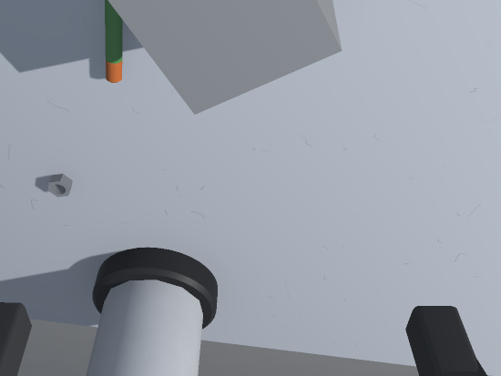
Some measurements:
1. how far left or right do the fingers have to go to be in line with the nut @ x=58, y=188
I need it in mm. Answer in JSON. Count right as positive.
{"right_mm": -97}
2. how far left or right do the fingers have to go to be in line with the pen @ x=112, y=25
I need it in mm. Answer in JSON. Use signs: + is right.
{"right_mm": -49}
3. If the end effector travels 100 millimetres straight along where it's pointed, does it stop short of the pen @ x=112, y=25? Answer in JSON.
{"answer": true}
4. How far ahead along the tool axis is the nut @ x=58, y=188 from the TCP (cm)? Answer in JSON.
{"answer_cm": 18.5}
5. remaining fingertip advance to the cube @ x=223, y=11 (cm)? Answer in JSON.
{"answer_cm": 11.1}
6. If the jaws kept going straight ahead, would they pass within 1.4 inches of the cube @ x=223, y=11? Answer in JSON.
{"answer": true}
